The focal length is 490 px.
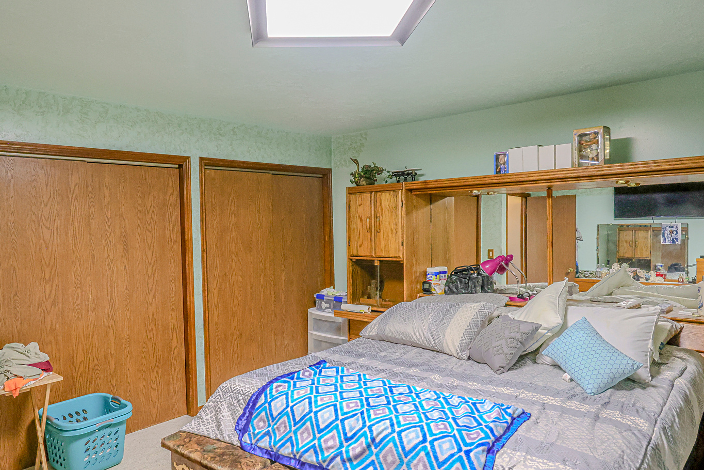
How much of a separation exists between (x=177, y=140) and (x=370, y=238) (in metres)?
1.81

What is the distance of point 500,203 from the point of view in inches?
156

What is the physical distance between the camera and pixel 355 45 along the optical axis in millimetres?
2231

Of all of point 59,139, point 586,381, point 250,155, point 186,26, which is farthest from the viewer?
point 250,155

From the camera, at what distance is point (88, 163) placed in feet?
10.5

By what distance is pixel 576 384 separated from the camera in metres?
2.59

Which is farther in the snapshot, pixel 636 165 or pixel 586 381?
pixel 636 165

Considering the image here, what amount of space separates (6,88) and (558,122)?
365 centimetres

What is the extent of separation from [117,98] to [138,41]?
45.9 inches

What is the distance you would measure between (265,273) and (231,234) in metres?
0.53

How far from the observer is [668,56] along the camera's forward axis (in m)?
2.84

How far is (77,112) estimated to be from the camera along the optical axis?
3101 millimetres

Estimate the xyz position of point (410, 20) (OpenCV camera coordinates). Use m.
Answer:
(0.23, -0.87, 2.04)

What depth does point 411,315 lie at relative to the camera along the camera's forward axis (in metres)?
3.41

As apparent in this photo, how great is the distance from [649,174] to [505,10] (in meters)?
1.68

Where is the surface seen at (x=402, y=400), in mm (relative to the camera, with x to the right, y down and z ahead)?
(213, 733, 2203)

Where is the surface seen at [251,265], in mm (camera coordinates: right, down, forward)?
(-911, 269, 4286)

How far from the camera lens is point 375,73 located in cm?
288

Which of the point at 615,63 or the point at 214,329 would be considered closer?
the point at 615,63

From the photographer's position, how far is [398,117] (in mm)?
4165

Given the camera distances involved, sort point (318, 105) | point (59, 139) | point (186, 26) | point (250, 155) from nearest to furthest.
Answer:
point (186, 26) → point (59, 139) → point (318, 105) → point (250, 155)

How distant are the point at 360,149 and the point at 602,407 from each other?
3114 millimetres
